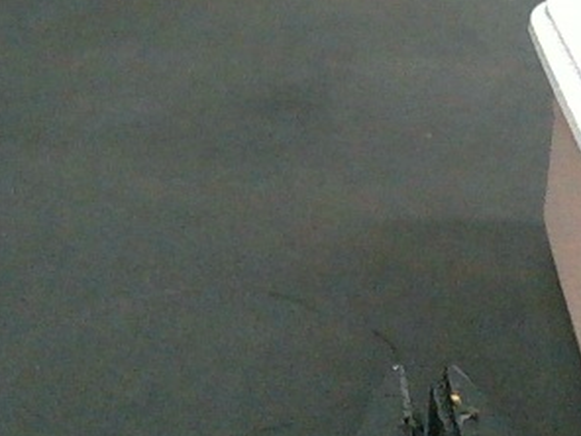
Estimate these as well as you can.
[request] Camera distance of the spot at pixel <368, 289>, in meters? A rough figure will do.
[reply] 0.48 meters
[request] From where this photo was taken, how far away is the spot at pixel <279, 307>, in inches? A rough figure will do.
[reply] 18 inches
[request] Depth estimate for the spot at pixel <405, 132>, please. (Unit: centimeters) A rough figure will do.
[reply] 67 centimeters
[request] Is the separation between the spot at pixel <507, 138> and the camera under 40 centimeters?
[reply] No
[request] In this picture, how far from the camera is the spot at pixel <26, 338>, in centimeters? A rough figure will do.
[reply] 44 centimeters
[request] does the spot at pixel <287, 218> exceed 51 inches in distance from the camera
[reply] No
